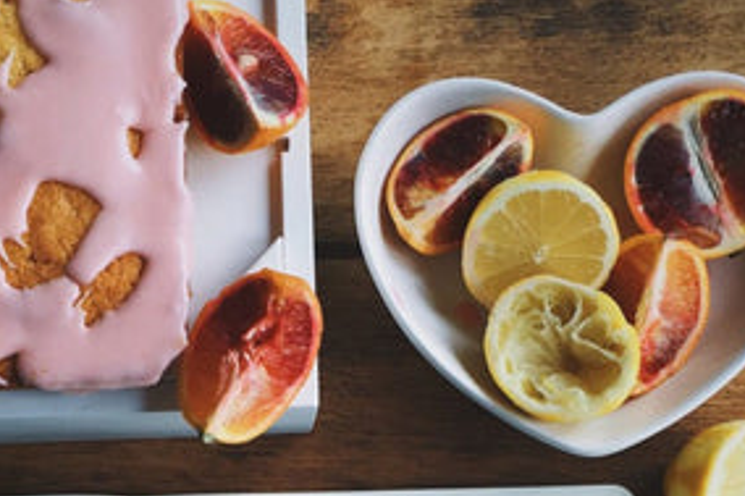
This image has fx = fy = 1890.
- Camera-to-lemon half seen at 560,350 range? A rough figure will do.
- approximately 73 centimeters
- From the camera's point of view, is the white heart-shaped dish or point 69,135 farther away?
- the white heart-shaped dish
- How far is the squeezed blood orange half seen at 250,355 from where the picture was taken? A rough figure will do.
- approximately 68 centimeters
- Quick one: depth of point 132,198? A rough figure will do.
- approximately 66 centimeters
